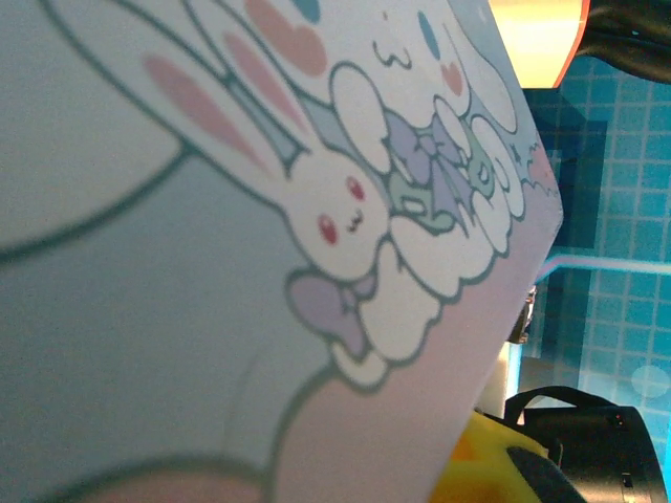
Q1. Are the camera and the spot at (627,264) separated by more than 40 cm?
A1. yes

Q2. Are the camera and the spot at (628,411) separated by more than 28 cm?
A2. no

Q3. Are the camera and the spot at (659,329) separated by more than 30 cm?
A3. yes

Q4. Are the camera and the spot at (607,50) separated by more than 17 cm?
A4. yes

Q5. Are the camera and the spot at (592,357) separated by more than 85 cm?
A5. no

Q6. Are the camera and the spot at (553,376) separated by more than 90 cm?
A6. no

